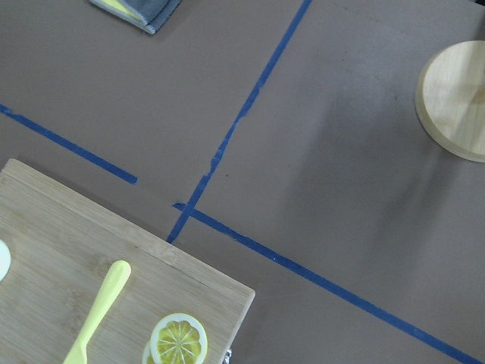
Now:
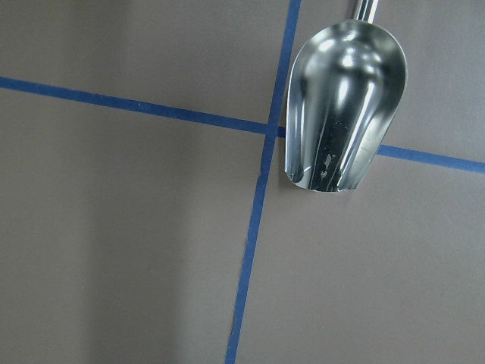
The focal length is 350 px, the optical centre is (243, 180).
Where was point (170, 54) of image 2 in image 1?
[452, 295]
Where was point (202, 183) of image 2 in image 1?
out of view
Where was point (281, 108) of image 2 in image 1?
out of view
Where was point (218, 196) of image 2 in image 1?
out of view
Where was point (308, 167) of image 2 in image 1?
out of view
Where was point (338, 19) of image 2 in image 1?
out of view
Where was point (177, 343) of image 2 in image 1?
out of view
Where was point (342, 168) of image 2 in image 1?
out of view
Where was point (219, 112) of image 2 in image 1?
out of view
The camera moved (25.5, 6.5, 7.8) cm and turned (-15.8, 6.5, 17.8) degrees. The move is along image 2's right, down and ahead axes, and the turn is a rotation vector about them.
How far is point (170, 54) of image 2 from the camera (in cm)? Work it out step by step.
Match in image 1: (452, 295)
Lens distortion: small
With the camera's turn undone = (452, 295) rotated by (15.8, -6.5, -17.8) degrees = (406, 136)
Disparity in x = 406 - 170 = 236 px
Pixels from centre = 406 - 243 = 163 px
Depth = (focal length × move right - pixels from centre × move ahead) / disparity = (350 × 25.5 - 163 × 7.8) / 236 = (8925 - 1271.4) / 236 = 7653.6 / 236 = 32.4 cm
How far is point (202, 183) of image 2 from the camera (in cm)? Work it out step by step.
Match in image 1: out of view, so can't triangulate
Depth by eye ≈ 33.2 cm
